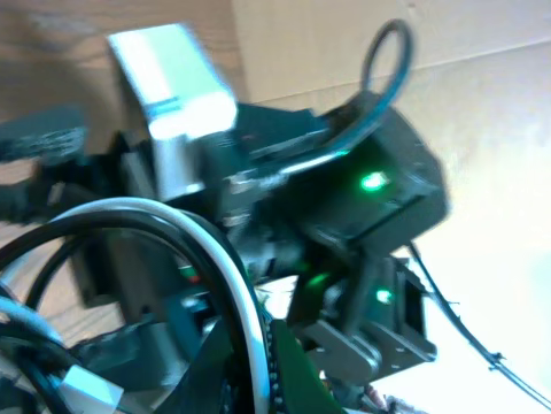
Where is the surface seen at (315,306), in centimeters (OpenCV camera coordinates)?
(2.2, 5.5, 20.9)

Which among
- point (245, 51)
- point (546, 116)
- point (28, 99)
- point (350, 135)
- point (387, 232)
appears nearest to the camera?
point (350, 135)

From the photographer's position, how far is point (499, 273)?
875 mm

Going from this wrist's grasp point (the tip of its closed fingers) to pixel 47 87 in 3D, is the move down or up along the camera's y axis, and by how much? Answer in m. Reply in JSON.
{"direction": "up", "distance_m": 0.158}

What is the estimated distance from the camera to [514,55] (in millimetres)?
711

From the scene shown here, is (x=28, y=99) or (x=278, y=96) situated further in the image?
(x=278, y=96)

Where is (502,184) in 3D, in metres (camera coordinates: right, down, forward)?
(0.460, -0.046, 0.784)

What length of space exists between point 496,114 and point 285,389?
2.738ft

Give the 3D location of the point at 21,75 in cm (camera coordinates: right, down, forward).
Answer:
(-24.8, -12.8, 34.5)

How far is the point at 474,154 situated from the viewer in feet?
2.561

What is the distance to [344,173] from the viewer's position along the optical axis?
0.176 metres

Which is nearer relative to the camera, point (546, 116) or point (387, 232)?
point (387, 232)

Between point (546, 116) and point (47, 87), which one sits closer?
point (47, 87)

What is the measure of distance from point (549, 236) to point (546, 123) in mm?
231

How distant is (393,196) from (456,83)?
690 millimetres

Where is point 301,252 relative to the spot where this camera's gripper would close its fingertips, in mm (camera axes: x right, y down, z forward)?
(21, -8, 115)

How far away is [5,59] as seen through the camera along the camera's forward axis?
33.1 centimetres

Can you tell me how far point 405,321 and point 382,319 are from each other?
3.1 cm

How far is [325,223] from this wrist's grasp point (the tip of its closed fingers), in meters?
0.103

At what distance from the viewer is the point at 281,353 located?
0.074m

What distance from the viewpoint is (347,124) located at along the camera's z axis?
0.175 meters

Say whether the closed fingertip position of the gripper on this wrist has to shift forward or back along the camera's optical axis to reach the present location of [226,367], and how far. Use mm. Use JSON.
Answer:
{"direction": "back", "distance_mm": 23}

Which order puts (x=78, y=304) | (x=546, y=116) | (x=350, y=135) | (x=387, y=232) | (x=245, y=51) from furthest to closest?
(x=245, y=51)
(x=546, y=116)
(x=78, y=304)
(x=387, y=232)
(x=350, y=135)

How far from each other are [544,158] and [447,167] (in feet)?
0.559

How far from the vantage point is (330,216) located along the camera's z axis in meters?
0.186

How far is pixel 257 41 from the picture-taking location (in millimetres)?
838

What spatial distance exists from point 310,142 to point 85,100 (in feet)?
1.169
